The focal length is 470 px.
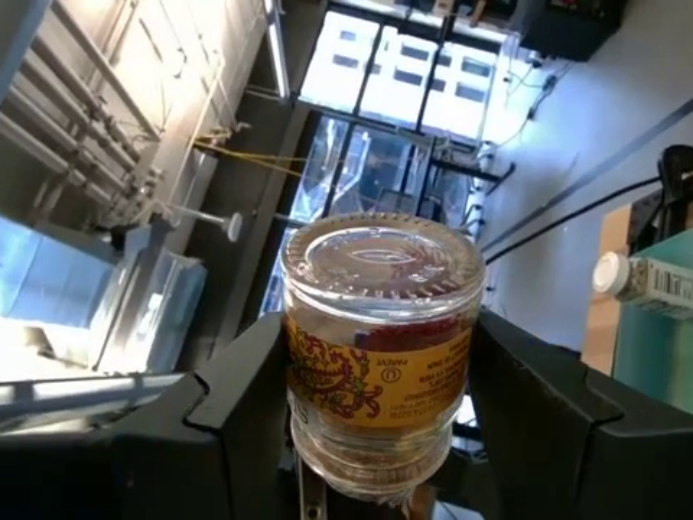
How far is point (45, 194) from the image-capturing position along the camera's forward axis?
88.37 inches

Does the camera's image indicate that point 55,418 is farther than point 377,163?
No

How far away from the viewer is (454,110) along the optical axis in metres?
4.395

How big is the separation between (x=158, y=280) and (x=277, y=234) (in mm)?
1102

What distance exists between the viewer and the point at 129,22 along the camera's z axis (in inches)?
98.97

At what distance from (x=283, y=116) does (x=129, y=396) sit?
2.594m

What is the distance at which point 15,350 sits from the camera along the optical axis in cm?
236.1

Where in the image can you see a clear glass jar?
(383, 347)

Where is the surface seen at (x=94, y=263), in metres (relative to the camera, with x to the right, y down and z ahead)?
(-1.226, 0.017, 2.260)

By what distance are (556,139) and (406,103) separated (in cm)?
146.5

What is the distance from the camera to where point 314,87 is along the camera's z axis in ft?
14.003

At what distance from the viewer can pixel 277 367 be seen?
0.254 ft

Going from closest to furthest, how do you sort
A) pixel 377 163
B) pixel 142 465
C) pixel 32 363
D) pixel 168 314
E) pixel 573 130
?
pixel 142 465
pixel 32 363
pixel 573 130
pixel 168 314
pixel 377 163

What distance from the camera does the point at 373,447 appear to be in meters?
0.097

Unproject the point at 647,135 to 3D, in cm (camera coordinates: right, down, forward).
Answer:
(146.0, -60.6, 227.3)

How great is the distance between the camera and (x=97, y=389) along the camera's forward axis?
231.5 centimetres

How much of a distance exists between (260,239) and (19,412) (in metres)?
2.346

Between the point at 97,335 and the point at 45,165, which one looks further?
the point at 97,335
